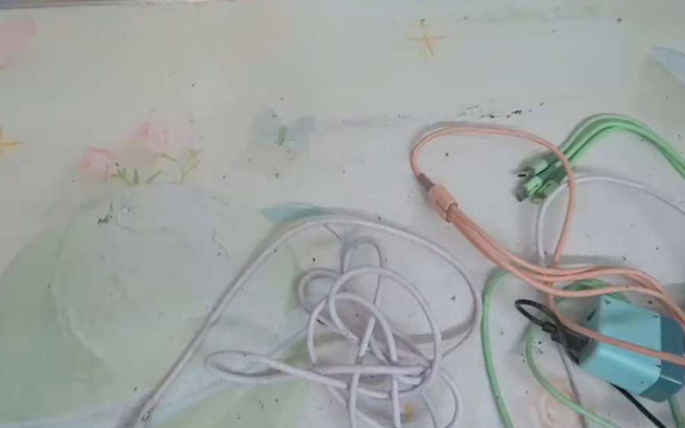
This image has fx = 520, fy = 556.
Looking at this photo, is the spot at column 49, row 68 farther from the camera than the spot at column 59, row 225?
Answer: yes
So how far away from us is the spot at column 5, row 134 in this picture (mm)?
Answer: around 340 millimeters
Depth to the spot at column 332, row 216, please. In mm, please.
Answer: around 347 millimeters
